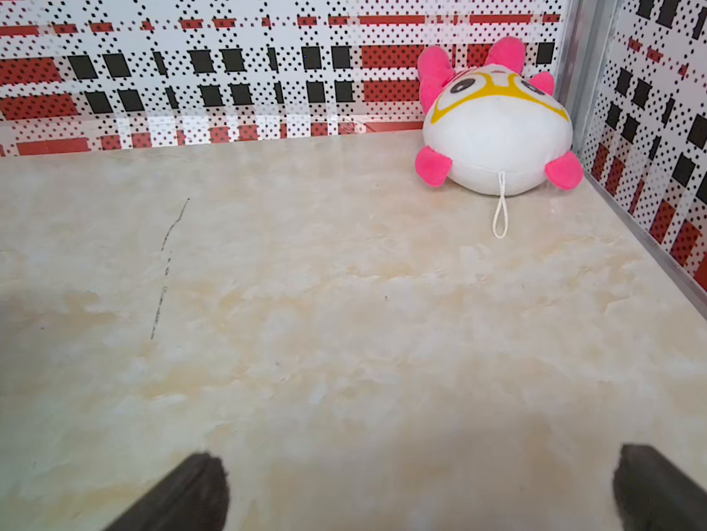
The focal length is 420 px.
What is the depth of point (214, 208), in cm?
37.1
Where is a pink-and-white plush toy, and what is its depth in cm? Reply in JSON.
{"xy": [497, 128], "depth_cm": 32.6}
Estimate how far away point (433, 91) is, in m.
0.44
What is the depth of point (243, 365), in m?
0.25
